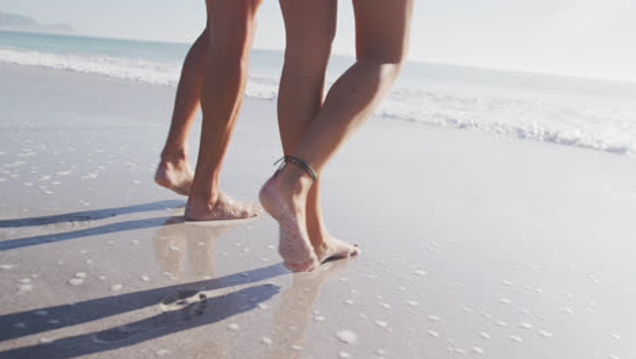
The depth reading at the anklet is 6 ft.
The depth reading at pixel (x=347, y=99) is 6 ft.
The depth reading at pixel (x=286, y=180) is 6 ft.
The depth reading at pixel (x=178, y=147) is 8 ft.
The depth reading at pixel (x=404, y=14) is 6 ft.
